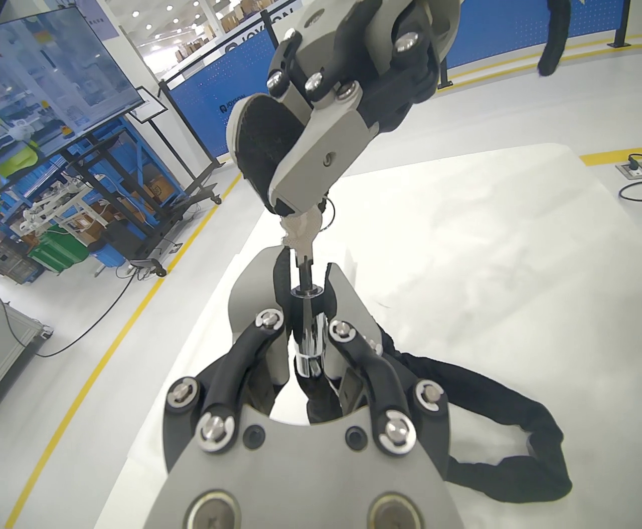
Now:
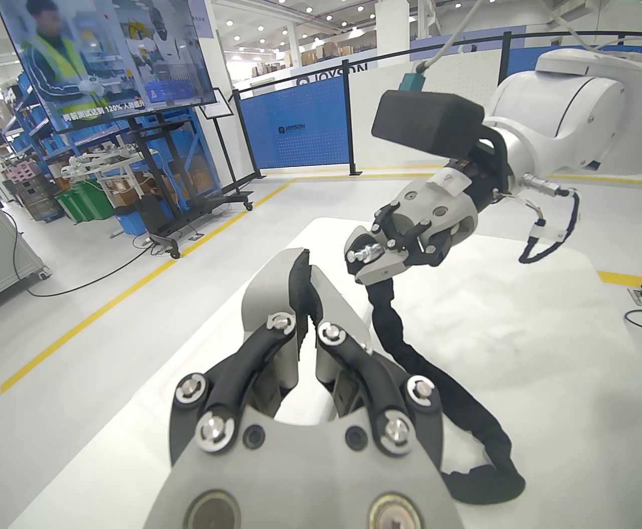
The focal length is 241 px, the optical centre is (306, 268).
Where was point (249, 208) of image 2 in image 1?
[218, 202]
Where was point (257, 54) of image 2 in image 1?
[175, 37]
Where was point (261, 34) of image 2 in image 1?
[172, 14]
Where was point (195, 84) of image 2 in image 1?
[115, 91]
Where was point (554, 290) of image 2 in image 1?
[543, 195]
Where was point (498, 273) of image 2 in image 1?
[479, 195]
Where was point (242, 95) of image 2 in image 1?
[170, 85]
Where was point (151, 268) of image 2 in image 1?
[143, 293]
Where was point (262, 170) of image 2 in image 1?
[218, 158]
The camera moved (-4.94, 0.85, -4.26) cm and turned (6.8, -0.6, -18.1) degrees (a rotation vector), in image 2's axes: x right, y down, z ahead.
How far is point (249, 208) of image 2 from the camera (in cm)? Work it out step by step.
In image 1: (218, 202)
Lens distortion: small
Corrected for the turn = (218, 202) rotated by (-6.8, 0.6, 18.1) degrees = (243, 209)
Shift in x = 243 - 249 = -6 px, too small to triangulate
Depth: about 257.1 cm
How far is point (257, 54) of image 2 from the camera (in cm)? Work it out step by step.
In image 1: (175, 37)
Lens distortion: too large to triangulate
Depth: about 333.9 cm
